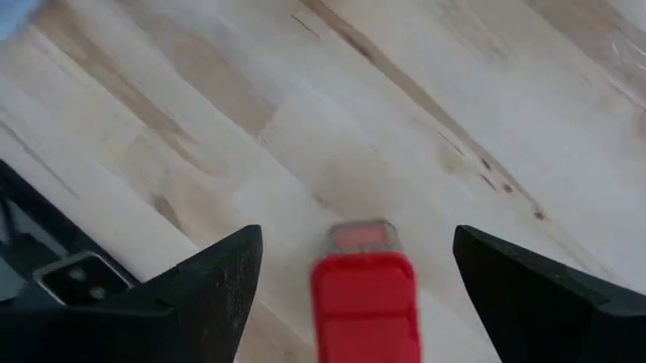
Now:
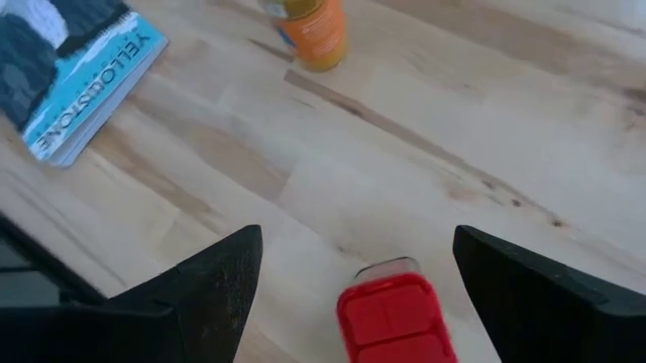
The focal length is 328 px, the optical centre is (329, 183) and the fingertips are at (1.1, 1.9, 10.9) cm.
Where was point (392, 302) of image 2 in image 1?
[370, 280]
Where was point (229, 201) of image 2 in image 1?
[203, 124]
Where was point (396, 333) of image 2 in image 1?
[368, 310]
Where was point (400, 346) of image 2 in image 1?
[369, 323]
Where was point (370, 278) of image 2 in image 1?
[352, 251]
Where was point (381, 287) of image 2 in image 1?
[361, 264]
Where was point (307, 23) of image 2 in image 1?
out of view
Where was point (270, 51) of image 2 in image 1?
out of view
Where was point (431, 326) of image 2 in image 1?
[405, 311]
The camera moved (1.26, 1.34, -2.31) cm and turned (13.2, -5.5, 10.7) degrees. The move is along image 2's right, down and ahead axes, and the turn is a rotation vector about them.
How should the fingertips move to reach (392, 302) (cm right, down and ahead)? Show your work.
In image 1: (370, 280)
Lens distortion: small
With the camera's turn undone = (370, 280) rotated by (-13.2, 5.5, -10.7) degrees = (436, 358)
Parallax in y = 358 - 302 = 56 px
Pixels from centre = 358 - 183 = 175 px
Depth = (focal length · move down - pixels from centre · move ahead) / parallax = (328 · 1.34 - 175 · (-2.31)) / 56 = (439.52 - (-404.25)) / 56 = 843.77 / 56 = 15.1 cm
Right of the camera = (x - centre x) · depth / focal length = (392 - 329) · 15.1 / 328 = 2.9 cm
Down from the camera = (y - centre y) · depth / focal length = (302 - 183) · 15.1 / 328 = 5.5 cm
From the fingertips = (right, down, depth) - fingertips = (2.9, 5.5, 15.1) - (1.1, 1.9, 10.9) = (1.8, 3.6, 4.2) cm
Is that point where the fingertips would close? no
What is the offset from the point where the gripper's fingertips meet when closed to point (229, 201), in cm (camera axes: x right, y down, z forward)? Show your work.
In image 1: (203, 124)
Lens distortion: small
With the camera's turn undone = (203, 124) rotated by (-13.2, 5.5, -10.7) degrees = (237, 221)
Parallax in y = 221 - 201 = 20 px
Pixels from centre = 221 - 183 = 38 px
Depth = (focal length · move down - pixels from centre · move ahead) / parallax = (328 · 1.34 - 38 · (-2.31)) / 20 = (439.52 - (-87.78)) / 20 = 527.3 / 20 = 26.4 cm
Right of the camera = (x - centre x) · depth / focal length = (229 - 329) · 26.4 / 328 = -8.0 cm
Down from the camera = (y - centre y) · depth / focal length = (201 - 183) · 26.4 / 328 = 1.4 cm
From the fingertips = (right, down, depth) - fingertips = (-8.0, 1.4, 26.4) - (1.1, 1.9, 10.9) = (-9.1, -0.5, 15.5) cm
Is that point where the fingertips would close? no
